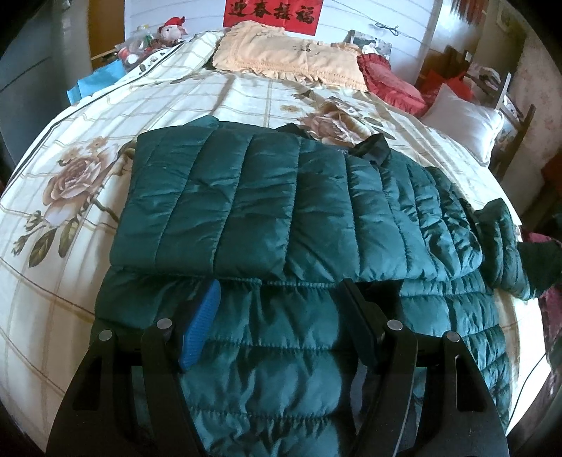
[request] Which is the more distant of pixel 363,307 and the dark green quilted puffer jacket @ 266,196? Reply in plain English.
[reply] For pixel 363,307 versus the dark green quilted puffer jacket @ 266,196, the deeper object is the dark green quilted puffer jacket @ 266,196.
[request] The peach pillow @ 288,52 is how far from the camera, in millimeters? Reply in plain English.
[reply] From the viewpoint of this photo, the peach pillow @ 288,52 is 670 millimeters away.
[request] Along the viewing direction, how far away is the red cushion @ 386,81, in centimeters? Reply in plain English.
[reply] The red cushion @ 386,81 is at a depth of 69.9 centimeters.
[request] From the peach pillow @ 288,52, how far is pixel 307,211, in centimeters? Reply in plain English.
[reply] The Euclidean distance from the peach pillow @ 288,52 to pixel 307,211 measures 87.6 centimeters.
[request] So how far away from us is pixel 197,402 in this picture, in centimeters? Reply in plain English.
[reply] The estimated depth of pixel 197,402 from the camera is 9.7 centimeters.
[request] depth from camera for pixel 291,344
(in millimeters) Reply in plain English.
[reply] The z-distance from the camera to pixel 291,344 is 126 millimeters.
